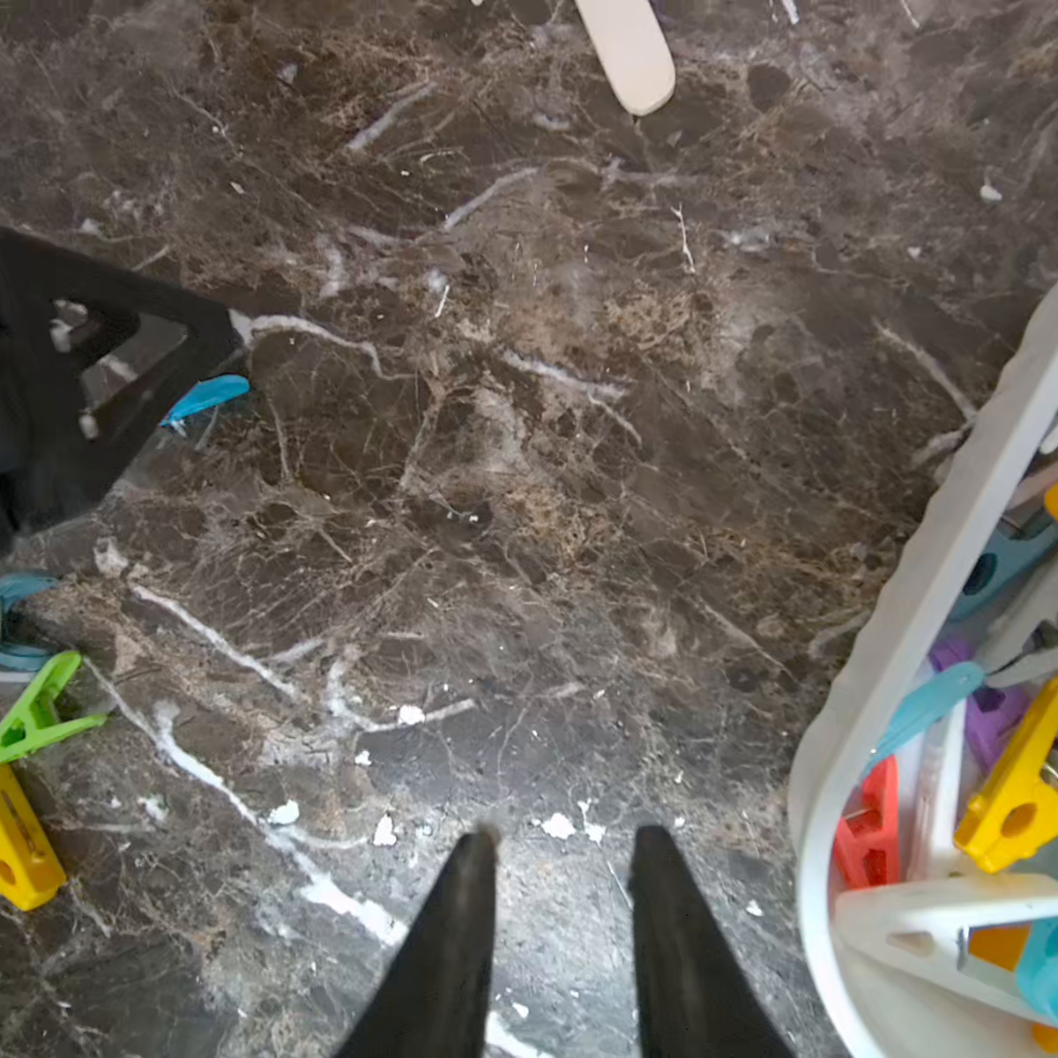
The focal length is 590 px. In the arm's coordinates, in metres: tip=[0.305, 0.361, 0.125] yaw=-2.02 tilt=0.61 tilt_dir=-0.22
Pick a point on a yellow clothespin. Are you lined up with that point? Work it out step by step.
Yellow clothespin: pixel (3, 846)
Where the gripper would land, going straight down: (613, 729)
Error right in the picture ≈ -0.224 m
Error up in the picture ≈ -0.046 m
Picture right, in the arm's axes = (cos(yaw), sin(yaw)) = (cos(-2.02), sin(-2.02)) = (-0.434, -0.901)
Picture up, in the arm's axes = (-sin(yaw), cos(yaw)) = (0.901, -0.434)
Move = error right · picture right + error up · picture up = -0.224 · (-0.434, -0.901) + (-0.046) · (0.901, -0.434) = (0.056, 0.222) m
Goal = tip + move = (0.305, 0.361) + (0.056, 0.222) = (0.361, 0.583) m
Distance to move = √(0.056² + 0.222²) = 0.229 m
Lined up (within 0.02 m)? 0.229 ≥ 0.02, so no
